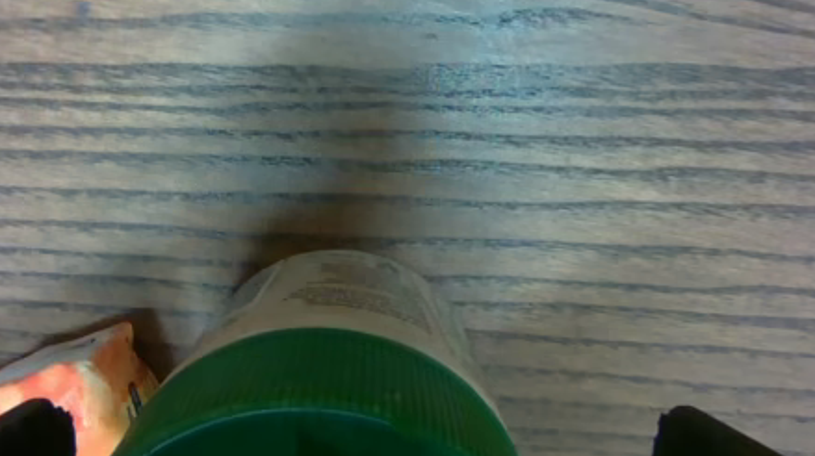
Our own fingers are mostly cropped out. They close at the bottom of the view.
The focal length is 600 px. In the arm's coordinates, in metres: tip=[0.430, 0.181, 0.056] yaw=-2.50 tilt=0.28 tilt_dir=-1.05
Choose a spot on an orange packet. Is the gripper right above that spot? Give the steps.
Orange packet: pixel (86, 373)
Going straight down, the gripper lands at: (374, 435)
Error right in the picture ≈ -0.061 m
Error up in the picture ≈ -0.006 m (measured parallel to the ground, though from here the point appears above the landing spot)
Picture right, in the arm's axes = (cos(yaw), sin(yaw)) = (cos(-2.50), sin(-2.50)) = (-0.801, -0.598)
Picture up, in the arm's axes = (-sin(yaw), cos(yaw)) = (0.598, -0.801)
Move = error right × picture right + error up × picture up = -0.061 × (-0.801, -0.598) + (-0.006) × (0.598, -0.801) = (0.045, 0.041) m
New position = tip + move = (0.430, 0.181) + (0.045, 0.041) = (0.475, 0.222) m
Distance to move = √(0.045² + 0.041²) = 0.061 m
Lined up (within 0.02 m)? 0.061 ≥ 0.02, so no
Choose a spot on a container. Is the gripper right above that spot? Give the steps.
Container: pixel (316, 440)
Going straight down, the gripper lands at: (374, 435)
Error right in the picture ≈ -0.007 m
Error up in the picture ≈ 0.013 m
Picture right, in the arm's axes = (cos(yaw), sin(yaw)) = (cos(-2.50), sin(-2.50)) = (-0.801, -0.598)
Picture up, in the arm's axes = (-sin(yaw), cos(yaw)) = (0.598, -0.801)
Move = error right × picture right + error up × picture up = -0.007 × (-0.801, -0.598) + 0.013 × (0.598, -0.801) = (0.013, -0.006) m
New position = tip + move = (0.430, 0.181) + (0.013, -0.006) = (0.443, 0.175) m
Distance to move = √(0.013² + (-0.006)²) = 0.014 m
Lined up (within 0.02 m)? 0.014 < 0.02, so yes
